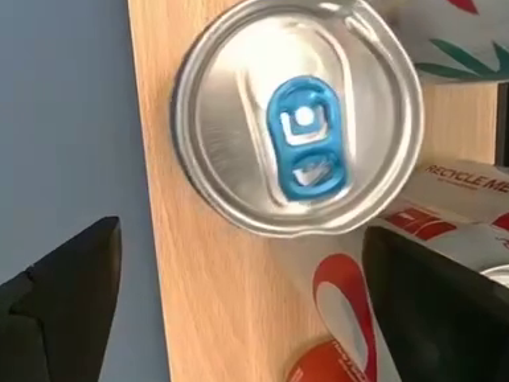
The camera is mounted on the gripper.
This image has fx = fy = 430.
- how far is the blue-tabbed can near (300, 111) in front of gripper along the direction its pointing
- 1.2cm
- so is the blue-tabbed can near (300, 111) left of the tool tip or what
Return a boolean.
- false
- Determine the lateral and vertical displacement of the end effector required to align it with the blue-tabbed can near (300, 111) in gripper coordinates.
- right 1.3cm, then up 3.2cm
